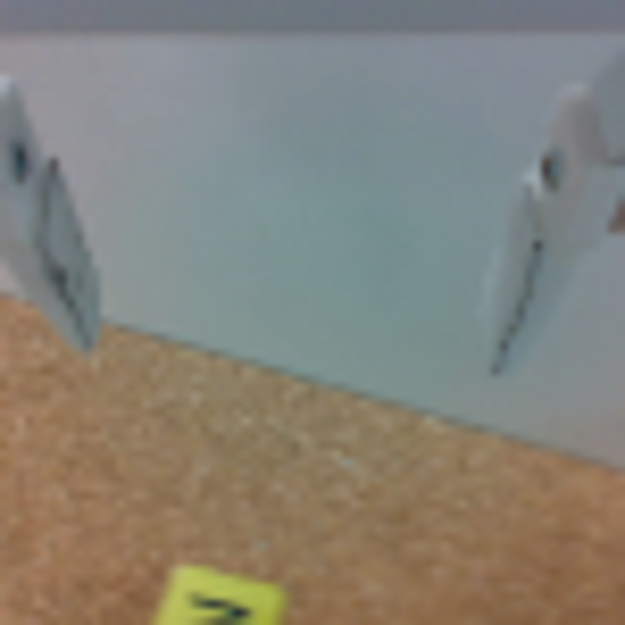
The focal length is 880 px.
Query: Roughly how far is the yellow cube at <212, 620> from point <479, 187> in the actual scene? Round it. Tell me briefly.
Result: I get 33 cm.
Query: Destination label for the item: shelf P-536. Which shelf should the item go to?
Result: The item should go to shelf P-536.
Query: Need the closer of point <295, 387> and point <454, 179> to the camera. Tell me briefly.
Result: That would be point <295, 387>.
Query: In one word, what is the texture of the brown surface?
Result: Speckled
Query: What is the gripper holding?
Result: Nothing, it's open and empty
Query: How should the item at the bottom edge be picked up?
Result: Grip gently by opposite sides
Query: What's the distance from my viewpoint to point <204, 612>? Round it. Tell me briefly.
Result: Looks like 27 cm.
Query: Which would the camera see as farther away: the yellow cube at <212, 620> or point <12, 404>? Tell me briefly.
Result: Looks like point <12, 404>.
